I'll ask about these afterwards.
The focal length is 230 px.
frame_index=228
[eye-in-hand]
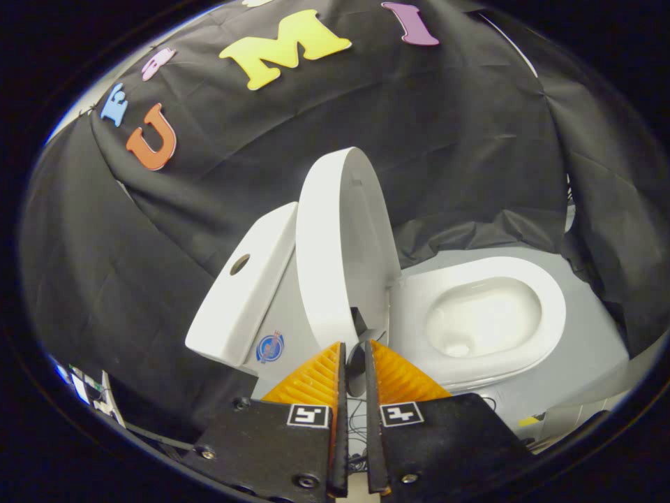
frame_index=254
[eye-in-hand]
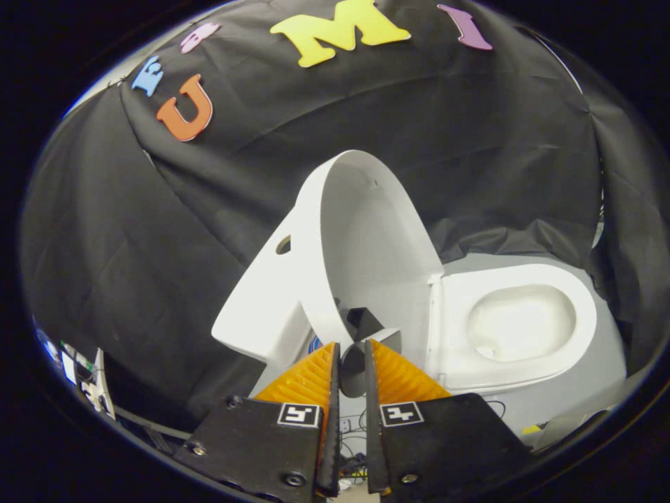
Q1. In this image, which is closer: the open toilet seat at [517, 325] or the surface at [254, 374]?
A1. open toilet seat at [517, 325]

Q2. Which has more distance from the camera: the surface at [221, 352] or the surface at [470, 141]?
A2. surface at [221, 352]

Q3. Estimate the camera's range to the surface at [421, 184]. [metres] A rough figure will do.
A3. 0.80

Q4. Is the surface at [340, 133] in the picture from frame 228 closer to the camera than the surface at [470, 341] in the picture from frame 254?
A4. no

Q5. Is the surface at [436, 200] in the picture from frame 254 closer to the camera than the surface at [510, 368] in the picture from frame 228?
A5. no

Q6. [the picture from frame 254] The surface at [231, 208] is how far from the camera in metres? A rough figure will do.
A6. 0.89

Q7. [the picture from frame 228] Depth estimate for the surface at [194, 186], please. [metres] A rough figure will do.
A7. 0.76

